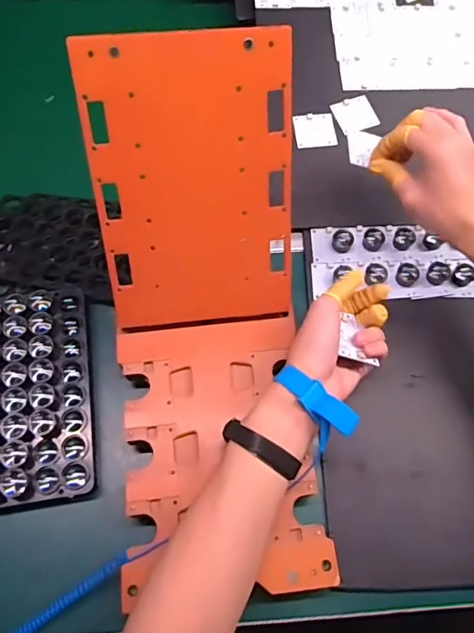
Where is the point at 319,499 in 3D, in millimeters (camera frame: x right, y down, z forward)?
(73, 162, 440)

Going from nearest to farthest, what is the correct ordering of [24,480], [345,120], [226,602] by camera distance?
1. [226,602]
2. [24,480]
3. [345,120]

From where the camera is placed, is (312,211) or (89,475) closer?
(89,475)

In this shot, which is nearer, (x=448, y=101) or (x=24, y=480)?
(x=24, y=480)

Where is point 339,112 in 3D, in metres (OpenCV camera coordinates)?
(0.122, -0.244, 0.595)

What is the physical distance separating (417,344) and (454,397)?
0.200 ft

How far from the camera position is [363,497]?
1.456 feet

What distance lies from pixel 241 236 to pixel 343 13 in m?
0.404

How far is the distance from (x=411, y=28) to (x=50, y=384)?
24.20 inches

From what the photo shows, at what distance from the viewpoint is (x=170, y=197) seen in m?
0.408

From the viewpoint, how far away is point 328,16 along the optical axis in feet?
2.080

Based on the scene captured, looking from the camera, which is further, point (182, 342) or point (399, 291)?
point (399, 291)

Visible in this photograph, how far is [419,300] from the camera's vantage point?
52.2cm

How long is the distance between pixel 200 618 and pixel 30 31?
34.00 inches

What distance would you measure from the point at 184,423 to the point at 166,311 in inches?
4.00

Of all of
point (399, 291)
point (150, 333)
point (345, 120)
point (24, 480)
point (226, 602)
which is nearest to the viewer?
point (226, 602)

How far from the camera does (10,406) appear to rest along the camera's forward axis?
1.437 feet

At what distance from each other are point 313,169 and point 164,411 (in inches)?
17.37

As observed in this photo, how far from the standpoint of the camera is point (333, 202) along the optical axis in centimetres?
73.0

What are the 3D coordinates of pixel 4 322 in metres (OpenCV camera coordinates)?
(-0.216, 0.006, 0.464)

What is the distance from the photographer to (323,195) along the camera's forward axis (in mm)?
729

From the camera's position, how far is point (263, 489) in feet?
1.220

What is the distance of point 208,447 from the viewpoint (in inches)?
16.79
